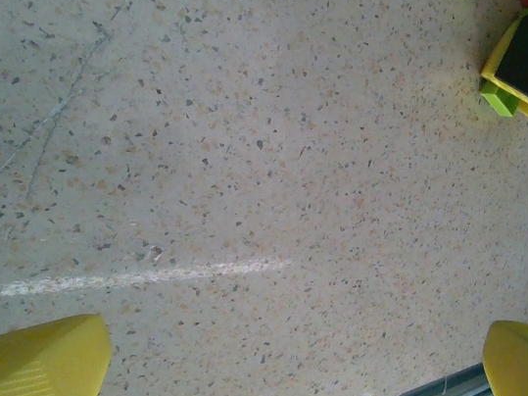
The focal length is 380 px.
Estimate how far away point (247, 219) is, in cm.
18.9
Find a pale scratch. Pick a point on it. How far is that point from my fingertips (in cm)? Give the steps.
Where the fingertips would meet: at (295, 338), depth ≈ 9.3 cm
Pale scratch: at (143, 276), depth ≈ 16.9 cm
Forward = object depth - fingertip depth = 16.9 - 9.3 = 7.6 cm
Right of the fingertips ≈ -6.6 cm
Down from the fingertips ≈ 0.1 cm
Total distance = √(forward² + right² + down²) = √(7.6² + (-6.6)² + 0.1²) = 10.1 cm
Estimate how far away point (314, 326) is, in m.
0.23
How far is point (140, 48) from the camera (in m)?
0.14
